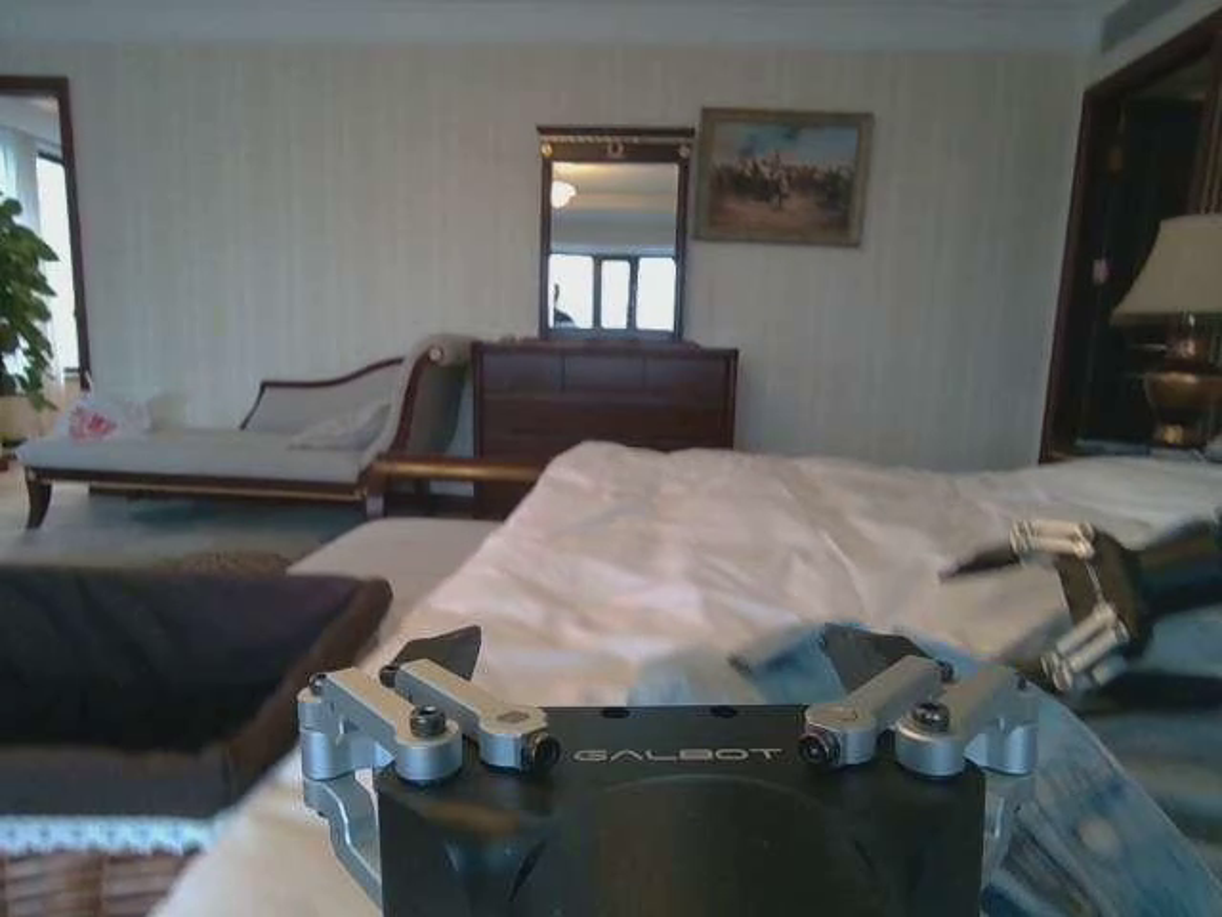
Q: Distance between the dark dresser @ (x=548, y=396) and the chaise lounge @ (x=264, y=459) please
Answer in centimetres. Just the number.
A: 121
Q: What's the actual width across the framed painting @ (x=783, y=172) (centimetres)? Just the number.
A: 79
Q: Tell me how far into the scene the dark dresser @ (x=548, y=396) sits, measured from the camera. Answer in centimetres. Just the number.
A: 328
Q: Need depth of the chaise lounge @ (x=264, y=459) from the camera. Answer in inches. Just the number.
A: 122
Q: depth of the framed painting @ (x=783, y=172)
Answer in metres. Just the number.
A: 3.52
